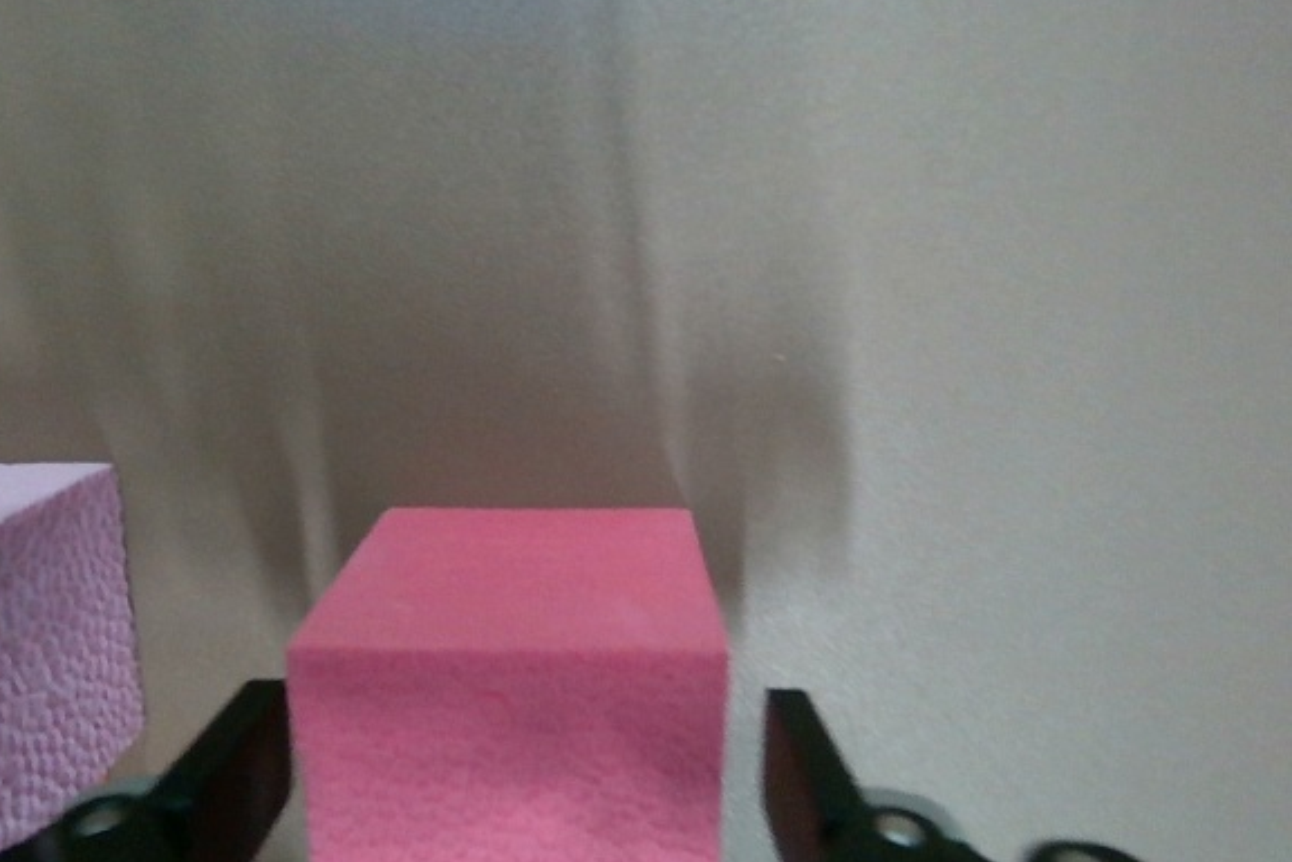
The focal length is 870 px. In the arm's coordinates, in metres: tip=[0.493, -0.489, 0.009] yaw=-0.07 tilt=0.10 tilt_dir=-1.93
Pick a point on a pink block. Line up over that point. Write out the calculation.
Pink block: pixel (511, 724)
Going straight down, the gripper lands at: (528, 738)
Gap right in the image ≈ 0.003 m
Gap up in the image ≈ 0.028 m
Image right, in the arm's axes = (cos(yaw), sin(yaw)) = (cos(-0.07), sin(-0.07)) = (0.998, -0.070)
Image up, in the arm's axes = (-sin(yaw), cos(yaw)) = (0.070, 0.998)
Move = gap right × image right + gap up × image up = 0.003 × (0.998, -0.070) + 0.028 × (0.070, 0.998) = (0.005, 0.028) m
Target = tip + move = (0.493, -0.489) + (0.005, 0.028) = (0.498, -0.461) m
Distance to move = √(0.005² + 0.028²) = 0.028 m
Lined up before the move (within 0.02 m)? 0.028 ≥ 0.02, so no
